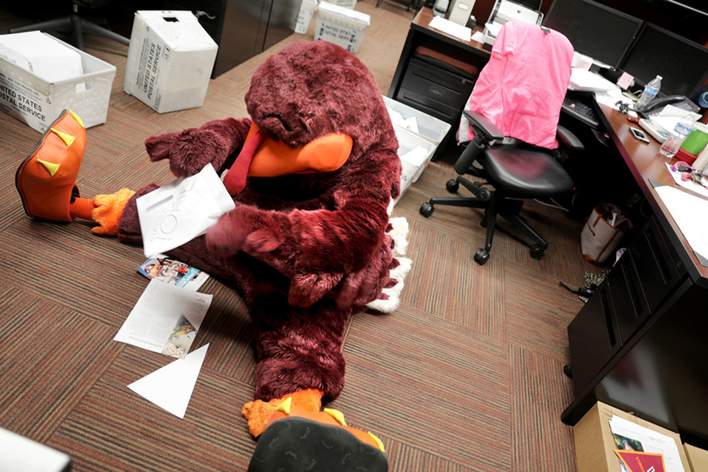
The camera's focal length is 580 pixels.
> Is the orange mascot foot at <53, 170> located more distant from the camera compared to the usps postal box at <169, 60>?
no
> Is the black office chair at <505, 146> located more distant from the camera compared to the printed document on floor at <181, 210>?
yes
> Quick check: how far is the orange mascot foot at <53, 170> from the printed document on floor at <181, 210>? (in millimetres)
~363 mm
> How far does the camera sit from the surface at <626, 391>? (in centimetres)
~160.3 cm
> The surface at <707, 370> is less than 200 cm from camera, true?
yes
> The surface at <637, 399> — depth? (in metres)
~1.620 m
